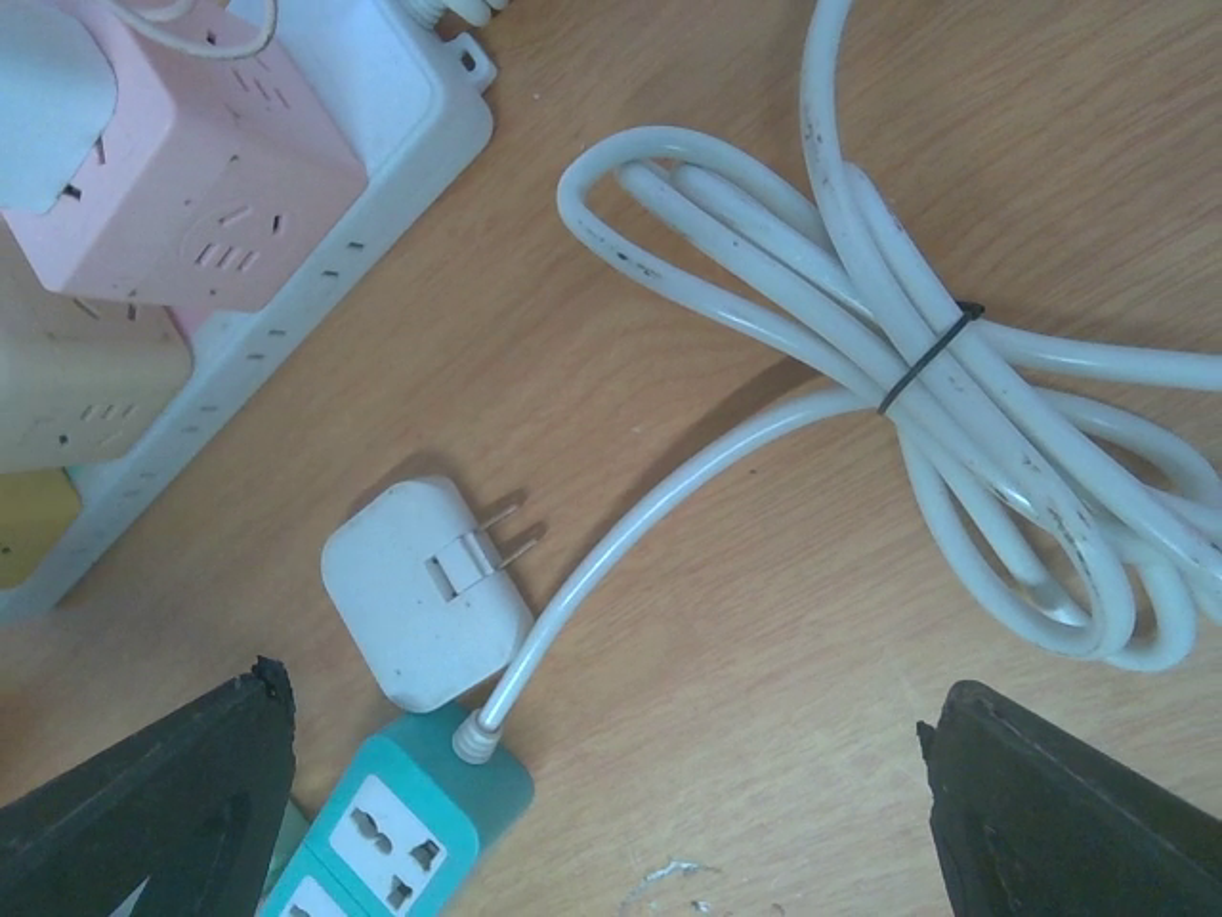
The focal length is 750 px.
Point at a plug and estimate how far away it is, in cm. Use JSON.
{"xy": [434, 612], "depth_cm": 23.0}
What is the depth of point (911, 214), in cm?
18.2
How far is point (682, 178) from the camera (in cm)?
17.0
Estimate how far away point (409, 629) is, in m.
0.23
